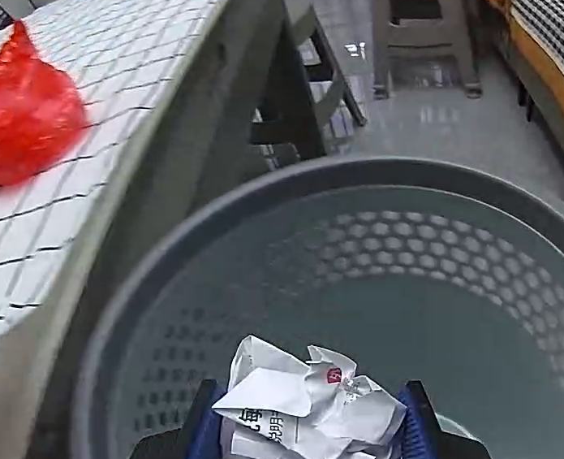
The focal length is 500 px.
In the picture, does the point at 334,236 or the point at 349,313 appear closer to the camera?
the point at 334,236

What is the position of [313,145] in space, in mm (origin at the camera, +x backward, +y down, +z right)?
(-1221, -209, 77)

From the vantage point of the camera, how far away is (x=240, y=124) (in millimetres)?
602

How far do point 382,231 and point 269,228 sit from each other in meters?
0.069

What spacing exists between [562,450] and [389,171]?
7.21 inches

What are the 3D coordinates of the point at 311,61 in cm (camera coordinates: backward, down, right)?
(-140.4, -49.3, 8.0)

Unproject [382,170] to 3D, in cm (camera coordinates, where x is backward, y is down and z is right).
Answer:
(-27.7, -3.4, 5.6)

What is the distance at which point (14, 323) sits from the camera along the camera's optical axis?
0.689 feet

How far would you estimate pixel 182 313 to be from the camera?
28.1cm

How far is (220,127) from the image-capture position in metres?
0.511

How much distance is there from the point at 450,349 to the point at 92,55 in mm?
488

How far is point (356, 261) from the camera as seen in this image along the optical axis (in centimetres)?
32.0

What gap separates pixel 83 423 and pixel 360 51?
6.490ft

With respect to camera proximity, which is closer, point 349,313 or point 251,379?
point 251,379

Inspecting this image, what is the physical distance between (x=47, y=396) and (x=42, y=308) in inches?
1.73

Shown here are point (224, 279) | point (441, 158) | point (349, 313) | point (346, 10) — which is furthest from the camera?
point (346, 10)

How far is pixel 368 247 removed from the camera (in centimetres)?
31.3

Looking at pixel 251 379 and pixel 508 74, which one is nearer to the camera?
pixel 251 379

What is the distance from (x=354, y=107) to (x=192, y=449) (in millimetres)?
1555

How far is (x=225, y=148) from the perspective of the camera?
1.703 feet

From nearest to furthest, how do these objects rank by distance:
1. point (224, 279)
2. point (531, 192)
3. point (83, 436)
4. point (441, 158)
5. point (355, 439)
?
point (355, 439), point (83, 436), point (531, 192), point (441, 158), point (224, 279)

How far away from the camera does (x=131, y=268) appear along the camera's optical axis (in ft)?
0.950

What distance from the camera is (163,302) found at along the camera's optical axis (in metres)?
0.270
